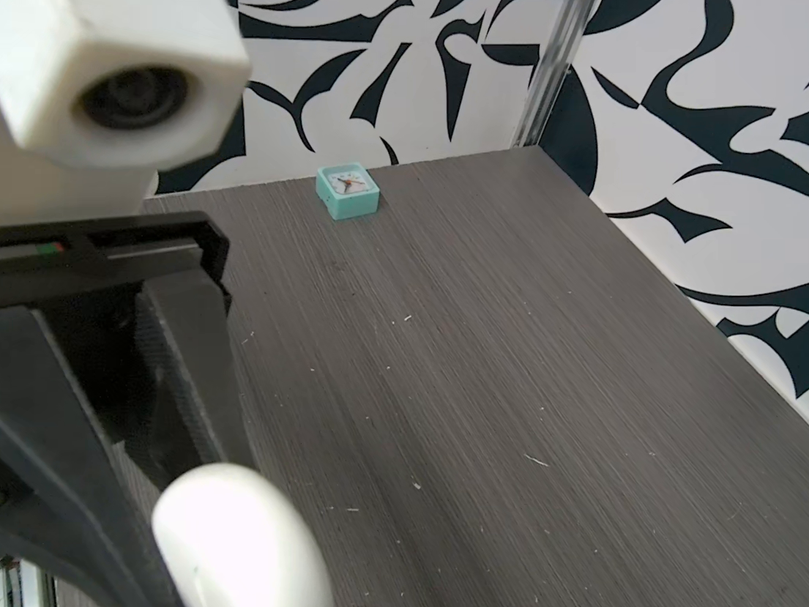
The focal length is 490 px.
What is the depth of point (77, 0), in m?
0.07
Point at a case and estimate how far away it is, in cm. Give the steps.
Pixel: (244, 580)
Endpoints: (184, 603), (321, 553)
Size in the image = √((321 − 184)² + (603 − 553)²) = 146 px
Actual size ≈ 2.9 cm
Depth = focal length × actual size ÷ size in the image = 490 × 2.9 ÷ 146 = 9.7 cm
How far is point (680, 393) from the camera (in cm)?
53.3
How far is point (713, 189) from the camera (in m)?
0.61
